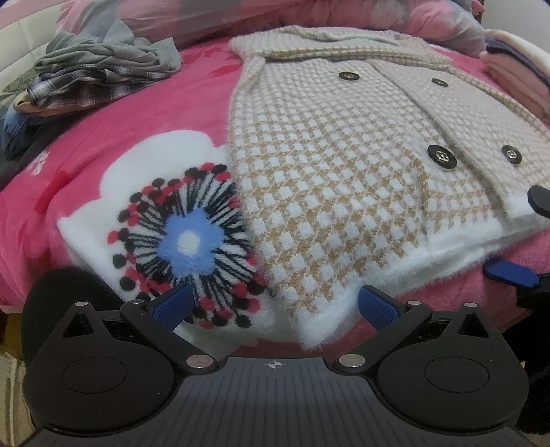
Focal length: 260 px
[request] Which of the surface at (362, 356) and the surface at (430, 87) is at the front, depth-wise?
A: the surface at (362, 356)
B: the surface at (430, 87)
[reply] A
[request] Which of the surface at (411, 64) and the surface at (326, 153) is at the front, depth-wise?
A: the surface at (326, 153)
B: the surface at (411, 64)
[reply] A
[request] Which of the surface at (155, 426) and the surface at (439, 116) is at the front, depth-wise?
A: the surface at (155, 426)
B: the surface at (439, 116)
[reply] A
